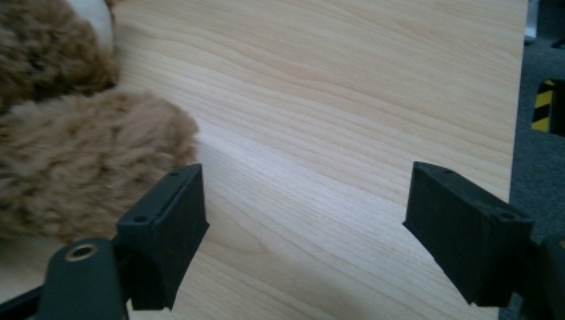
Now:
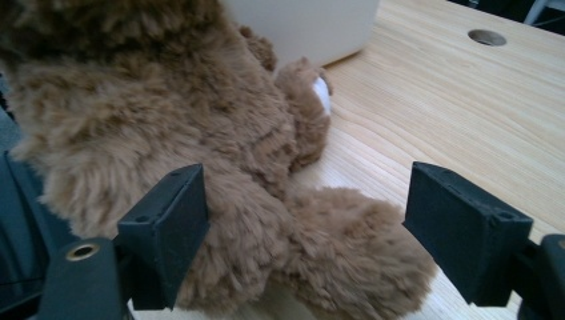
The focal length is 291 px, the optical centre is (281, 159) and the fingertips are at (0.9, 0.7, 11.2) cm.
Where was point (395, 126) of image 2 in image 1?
[214, 34]
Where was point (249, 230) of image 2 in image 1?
out of view
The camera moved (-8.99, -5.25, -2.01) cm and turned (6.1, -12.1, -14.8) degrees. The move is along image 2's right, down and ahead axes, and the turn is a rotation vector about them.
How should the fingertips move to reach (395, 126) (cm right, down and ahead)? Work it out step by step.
Match in image 1: (214, 34)
Lens distortion: small
With the camera's turn undone = (214, 34) rotated by (-6.1, 12.1, 14.8) degrees = (306, 66)
Parallax in x = 306 − 395 = -89 px
Pixels from centre = 306 − 281 = 25 px
Depth = (focal length × move right − pixels from centre × move ahead) ÷ parallax = (291 × (-8.99) − 25 × (-2.01)) ÷ (-89) = (-2616.09 − (-50.25)) ÷ (-89) = -2565.84 ÷ (-89) = 28.8 cm
Right of the camera = (x − centre x) × depth ÷ focal length = (395 − 281) × 28.8 ÷ 291 = 11.3 cm
Down from the camera = (y − centre y) × depth ÷ focal length = (126 − 159) × 28.8 ÷ 291 = -3.3 cm
From the fingertips = (right, down, depth) − fingertips = (11.3, -3.3, 28.8) − (0.9, 0.7, 11.2) = (10.4, -4.0, 17.6) cm
Would closing now pinch that exact spot? no
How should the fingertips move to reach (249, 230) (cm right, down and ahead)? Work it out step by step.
Match in image 1: out of view, so can't triangulate
Depth ≈ 12.0 cm
Right of the camera = (x − centre x) × depth ÷ focal length = (249 − 281) × 12.0 ÷ 291 = -1.3 cm
Down from the camera = (y − centre y) × depth ÷ focal length = (230 − 159) × 12.0 ÷ 291 = 2.9 cm
From the fingertips = (right, down, depth) − fingertips = (-1.3, 2.9, 12.0) − (0.9, 0.7, 11.2) = (-2.2, 2.2, 0.8) cm
Would closing now pinch that exact spot? no
